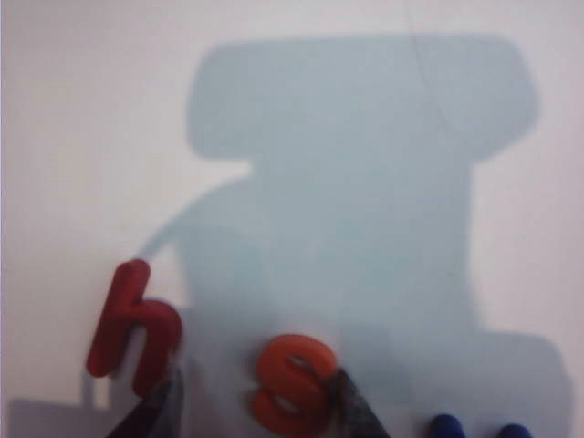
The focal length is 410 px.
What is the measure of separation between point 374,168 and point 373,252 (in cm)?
2.0

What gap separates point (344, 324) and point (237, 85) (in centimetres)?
6.4

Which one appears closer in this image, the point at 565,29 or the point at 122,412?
the point at 565,29

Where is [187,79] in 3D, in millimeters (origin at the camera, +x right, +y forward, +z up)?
(-27, 104, 34)

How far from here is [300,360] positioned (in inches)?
4.01

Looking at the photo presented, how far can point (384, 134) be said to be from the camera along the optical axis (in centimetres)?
9.7

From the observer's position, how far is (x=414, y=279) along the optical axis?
9.8cm

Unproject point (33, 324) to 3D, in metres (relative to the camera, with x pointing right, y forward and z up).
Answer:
(-0.072, 0.113, -0.029)

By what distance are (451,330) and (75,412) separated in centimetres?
10.1

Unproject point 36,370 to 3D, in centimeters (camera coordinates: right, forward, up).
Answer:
(-7.1, 11.4, -4.2)

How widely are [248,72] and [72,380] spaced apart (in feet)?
0.307

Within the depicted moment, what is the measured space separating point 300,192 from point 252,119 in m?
0.022

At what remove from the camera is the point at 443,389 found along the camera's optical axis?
98 mm

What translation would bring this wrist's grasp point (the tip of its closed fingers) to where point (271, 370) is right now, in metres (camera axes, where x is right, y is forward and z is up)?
(0.003, 0.005, 0.000)

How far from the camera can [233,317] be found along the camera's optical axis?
0.344 ft

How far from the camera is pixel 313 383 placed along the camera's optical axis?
3.93 inches

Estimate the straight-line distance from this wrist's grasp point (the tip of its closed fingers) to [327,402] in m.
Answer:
0.018

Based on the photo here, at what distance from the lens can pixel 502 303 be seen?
9.6 centimetres

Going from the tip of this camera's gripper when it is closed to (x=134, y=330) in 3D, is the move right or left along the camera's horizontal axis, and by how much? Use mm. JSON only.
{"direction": "left", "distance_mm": 33}

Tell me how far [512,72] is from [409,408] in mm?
81

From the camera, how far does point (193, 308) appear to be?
0.348ft

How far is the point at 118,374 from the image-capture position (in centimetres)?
11.0
